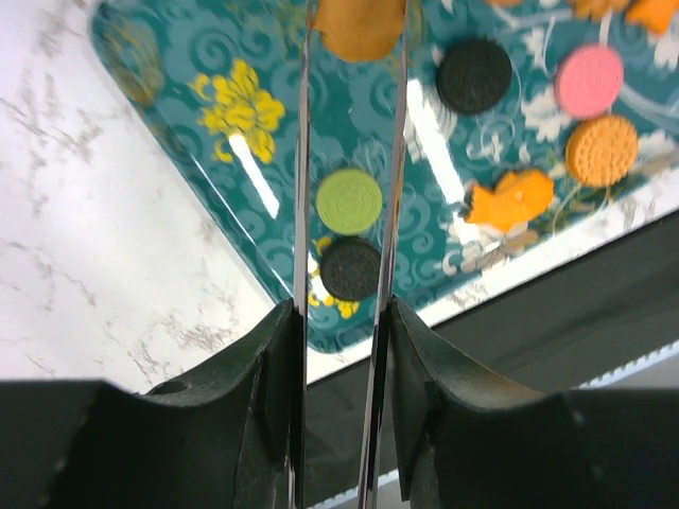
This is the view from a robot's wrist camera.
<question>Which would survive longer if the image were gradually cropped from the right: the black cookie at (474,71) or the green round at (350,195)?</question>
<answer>the green round</answer>
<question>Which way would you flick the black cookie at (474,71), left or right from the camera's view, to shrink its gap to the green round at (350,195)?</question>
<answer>left</answer>
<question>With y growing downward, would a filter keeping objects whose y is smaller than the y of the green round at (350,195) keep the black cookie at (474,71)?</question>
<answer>yes</answer>
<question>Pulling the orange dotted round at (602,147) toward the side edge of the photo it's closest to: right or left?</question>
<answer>right</answer>
